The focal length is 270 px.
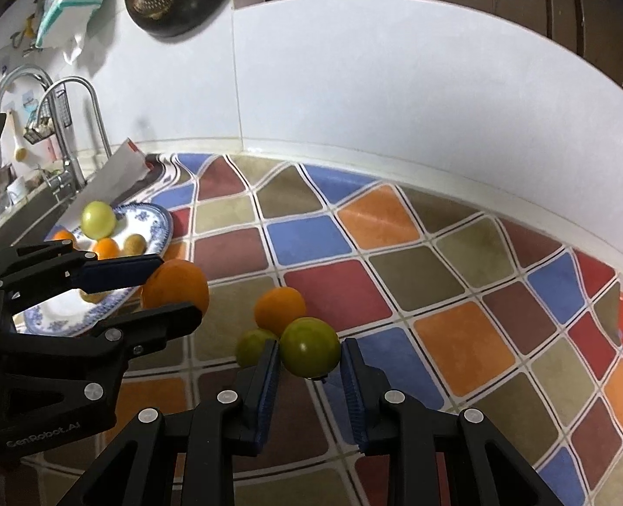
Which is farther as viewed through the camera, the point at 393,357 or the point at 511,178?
the point at 511,178

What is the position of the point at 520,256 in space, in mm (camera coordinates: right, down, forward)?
(214, -2, 215)

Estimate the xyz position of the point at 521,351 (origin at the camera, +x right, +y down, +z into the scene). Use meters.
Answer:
(0.168, 0.074, 0.154)

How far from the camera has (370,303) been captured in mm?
199

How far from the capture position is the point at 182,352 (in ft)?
0.54

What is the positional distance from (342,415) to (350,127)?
0.27m

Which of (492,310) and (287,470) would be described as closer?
(287,470)

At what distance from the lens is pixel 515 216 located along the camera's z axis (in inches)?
8.88

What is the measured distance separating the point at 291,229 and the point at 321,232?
30mm

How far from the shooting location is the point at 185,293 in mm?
134

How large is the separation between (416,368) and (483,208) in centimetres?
18.3

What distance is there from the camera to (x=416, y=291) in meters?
0.21

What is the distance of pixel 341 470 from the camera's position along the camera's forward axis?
0.354 ft

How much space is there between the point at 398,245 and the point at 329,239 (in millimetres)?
67

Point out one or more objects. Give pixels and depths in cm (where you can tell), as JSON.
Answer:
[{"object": "tap", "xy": [66, 148]}, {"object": "green fruit", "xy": [311, 347], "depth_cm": 10.6}]

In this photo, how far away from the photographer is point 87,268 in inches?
4.17

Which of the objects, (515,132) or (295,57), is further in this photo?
(295,57)

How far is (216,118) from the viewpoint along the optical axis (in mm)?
332
